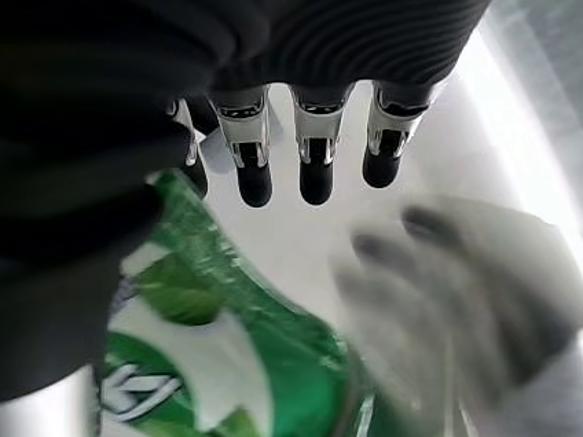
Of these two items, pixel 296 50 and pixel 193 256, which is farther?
pixel 193 256

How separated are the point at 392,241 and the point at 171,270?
0.115 m

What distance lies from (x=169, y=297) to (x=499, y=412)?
0.380 ft

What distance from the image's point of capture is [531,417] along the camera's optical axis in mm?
139

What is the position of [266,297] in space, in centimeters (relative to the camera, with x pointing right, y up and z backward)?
(-0.6, -2.0, -11.0)

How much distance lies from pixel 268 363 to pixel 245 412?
1.2 cm

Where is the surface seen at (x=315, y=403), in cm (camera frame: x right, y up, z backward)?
(0.6, -4.5, -10.3)

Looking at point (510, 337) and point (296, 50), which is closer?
point (296, 50)

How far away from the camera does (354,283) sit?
0.192m

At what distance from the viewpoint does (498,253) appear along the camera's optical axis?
0.553 feet

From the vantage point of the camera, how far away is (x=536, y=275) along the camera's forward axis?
0.160m

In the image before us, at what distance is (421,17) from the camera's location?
69 mm

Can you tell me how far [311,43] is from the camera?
0.073 meters

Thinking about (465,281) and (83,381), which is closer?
(83,381)

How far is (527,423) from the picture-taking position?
0.138 meters

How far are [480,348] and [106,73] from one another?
0.151m

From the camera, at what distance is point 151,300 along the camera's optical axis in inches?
4.05
